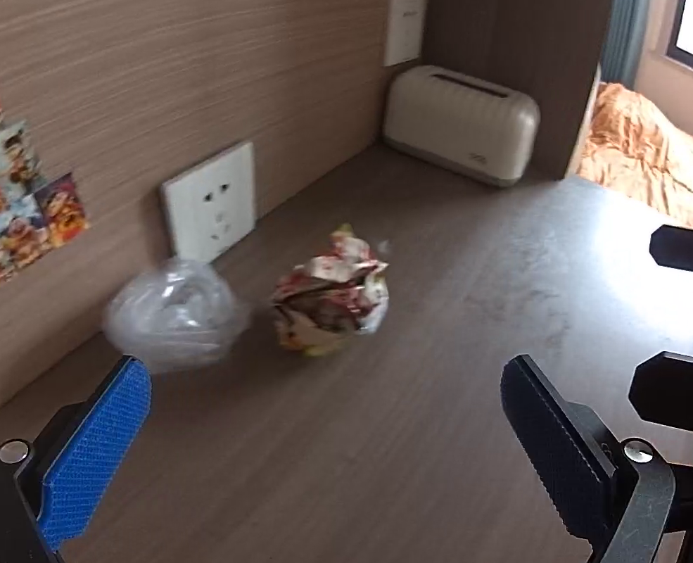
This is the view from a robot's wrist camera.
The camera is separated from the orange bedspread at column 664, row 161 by 1240 mm.
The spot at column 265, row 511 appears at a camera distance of 202 mm.
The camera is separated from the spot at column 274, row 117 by 331 mm.
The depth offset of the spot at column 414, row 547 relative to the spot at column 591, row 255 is -193 mm.
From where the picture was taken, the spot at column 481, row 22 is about 440 mm away.
